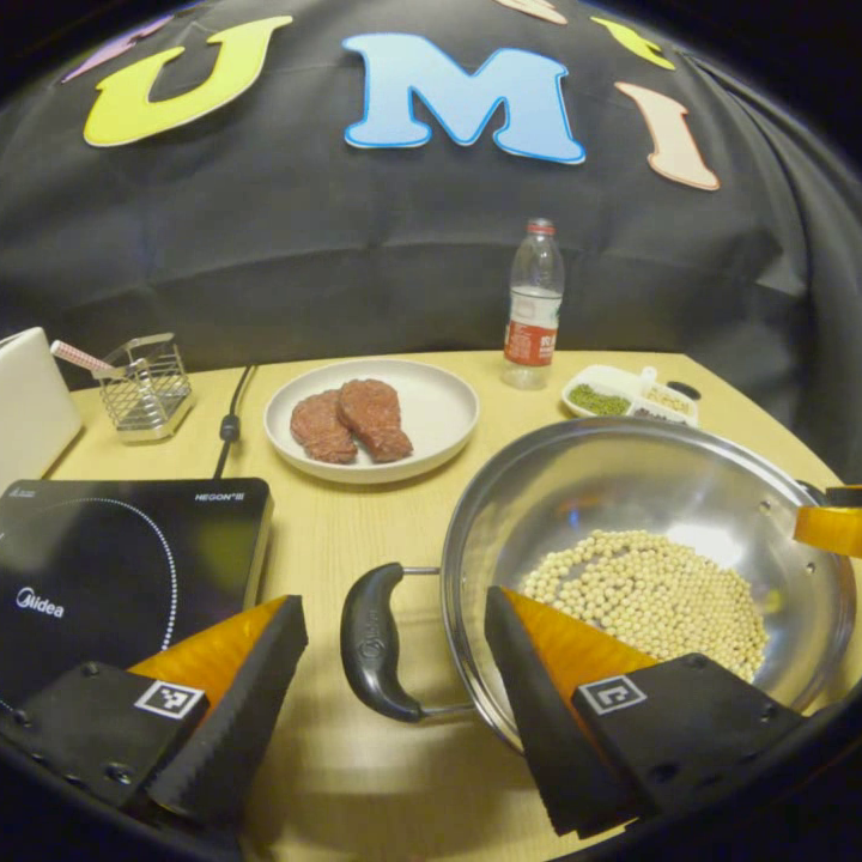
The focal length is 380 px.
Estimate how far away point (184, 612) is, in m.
0.162
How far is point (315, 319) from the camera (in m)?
0.514
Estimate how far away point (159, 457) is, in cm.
37.2
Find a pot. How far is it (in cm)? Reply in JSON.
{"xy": [596, 474], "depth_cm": 24.4}
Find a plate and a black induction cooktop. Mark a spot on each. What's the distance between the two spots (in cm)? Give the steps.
Plate: pixel (437, 399), depth ≈ 41.4 cm
Black induction cooktop: pixel (107, 566), depth ≈ 17.9 cm
Gap across the image ≈ 26.9 cm
Depth gap = 41.4 − 17.9 = 23.5 cm
Total distance = √(gap across the image² + depth gap²) = √(26.9² + 23.5²) = 35.7 cm
